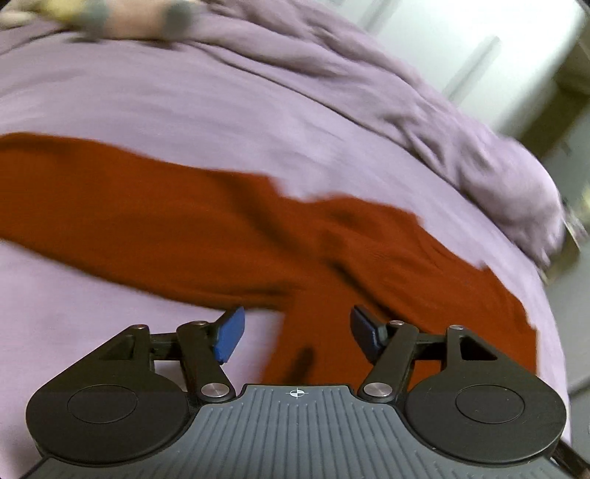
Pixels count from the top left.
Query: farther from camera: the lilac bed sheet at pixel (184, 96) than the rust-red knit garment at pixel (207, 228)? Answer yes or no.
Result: Yes
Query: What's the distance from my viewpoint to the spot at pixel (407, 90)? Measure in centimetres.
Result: Roughly 57.6 centimetres.
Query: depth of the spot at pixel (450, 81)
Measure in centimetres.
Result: 154.6 centimetres or so.
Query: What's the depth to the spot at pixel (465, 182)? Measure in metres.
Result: Somewhere near 0.588 metres.
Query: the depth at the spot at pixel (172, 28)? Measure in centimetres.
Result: The camera is 40.5 centimetres from the spot at pixel (172, 28).
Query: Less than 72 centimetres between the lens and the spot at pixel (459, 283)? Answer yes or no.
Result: Yes
